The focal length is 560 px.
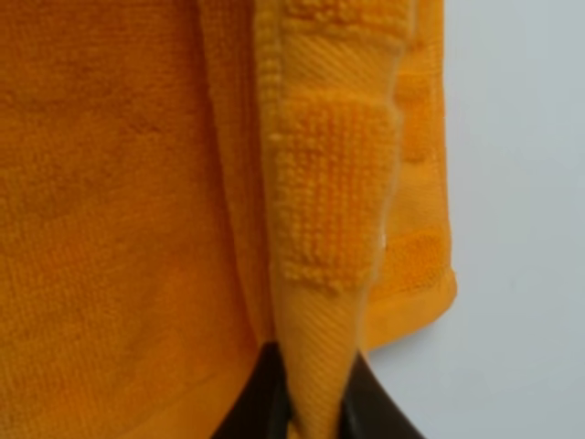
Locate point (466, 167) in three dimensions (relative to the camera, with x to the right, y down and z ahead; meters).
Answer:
(0.063, -0.020, 0.204)

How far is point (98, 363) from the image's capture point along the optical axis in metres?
0.12

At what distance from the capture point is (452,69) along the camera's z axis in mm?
187

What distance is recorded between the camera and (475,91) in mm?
196

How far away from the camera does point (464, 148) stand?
0.20 m

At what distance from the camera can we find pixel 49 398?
123 millimetres

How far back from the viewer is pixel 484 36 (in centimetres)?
19.2

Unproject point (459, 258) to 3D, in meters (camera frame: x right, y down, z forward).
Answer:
(0.063, 0.014, 0.216)

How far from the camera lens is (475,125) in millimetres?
201

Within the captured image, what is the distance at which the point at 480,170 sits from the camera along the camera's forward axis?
209 mm

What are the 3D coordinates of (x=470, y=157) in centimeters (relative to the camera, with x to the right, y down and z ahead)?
(6.4, -2.3, 20.4)

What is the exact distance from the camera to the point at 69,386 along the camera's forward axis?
0.12m
